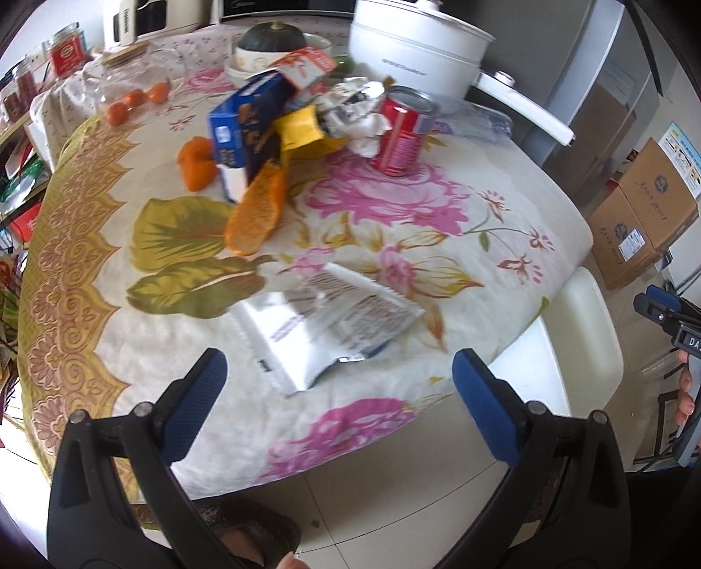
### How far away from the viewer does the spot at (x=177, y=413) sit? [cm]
It's roughly 6.5 centimetres from the lens.

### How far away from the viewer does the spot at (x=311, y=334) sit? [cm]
It's roughly 14.6 centimetres from the lens.

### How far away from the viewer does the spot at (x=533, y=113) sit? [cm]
It's roughly 29.8 centimetres from the lens.

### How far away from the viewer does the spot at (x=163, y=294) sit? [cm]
It's roughly 16.7 centimetres from the lens.

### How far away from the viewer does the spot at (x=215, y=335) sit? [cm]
It's roughly 16.0 centimetres from the lens.

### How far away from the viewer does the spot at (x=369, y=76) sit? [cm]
It's roughly 32.0 centimetres from the lens.

